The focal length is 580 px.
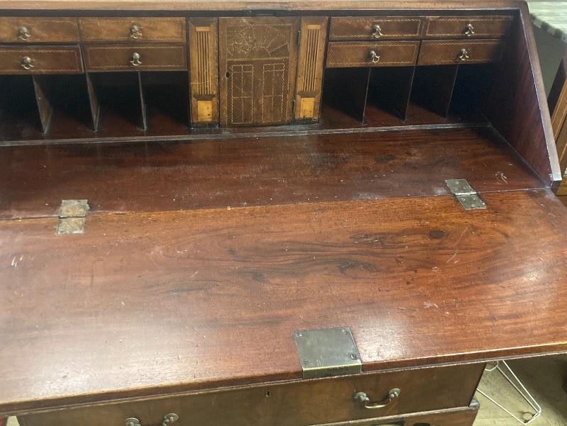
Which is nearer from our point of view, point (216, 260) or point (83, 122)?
point (216, 260)

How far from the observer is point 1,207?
1219 mm

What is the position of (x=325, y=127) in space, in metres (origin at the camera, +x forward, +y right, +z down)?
(1.59, 0.12, -0.23)

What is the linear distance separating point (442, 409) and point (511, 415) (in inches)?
15.3

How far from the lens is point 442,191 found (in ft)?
4.57

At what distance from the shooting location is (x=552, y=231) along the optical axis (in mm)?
1277

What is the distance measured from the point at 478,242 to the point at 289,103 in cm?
60

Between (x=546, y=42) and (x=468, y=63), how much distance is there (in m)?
0.31

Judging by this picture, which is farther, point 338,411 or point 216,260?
point 338,411

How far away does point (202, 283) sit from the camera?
1084mm

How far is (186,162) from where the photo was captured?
142cm

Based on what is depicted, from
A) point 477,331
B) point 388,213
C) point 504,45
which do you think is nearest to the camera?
point 477,331

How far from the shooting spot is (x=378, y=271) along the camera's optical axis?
3.75 feet

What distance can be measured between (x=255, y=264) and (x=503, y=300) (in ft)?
1.56

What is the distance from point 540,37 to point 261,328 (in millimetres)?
1255

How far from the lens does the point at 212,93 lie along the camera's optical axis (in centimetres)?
147

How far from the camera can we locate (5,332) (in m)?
0.95

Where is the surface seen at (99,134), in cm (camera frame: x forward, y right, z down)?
(148, -47, -20)

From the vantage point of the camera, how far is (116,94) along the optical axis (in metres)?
1.61

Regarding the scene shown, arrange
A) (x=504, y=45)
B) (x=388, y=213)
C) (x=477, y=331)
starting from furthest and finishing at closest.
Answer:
(x=504, y=45) → (x=388, y=213) → (x=477, y=331)

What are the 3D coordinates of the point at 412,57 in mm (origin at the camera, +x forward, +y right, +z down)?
(1515, 332, -399)

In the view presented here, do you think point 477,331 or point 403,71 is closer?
point 477,331

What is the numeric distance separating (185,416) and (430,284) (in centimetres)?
63
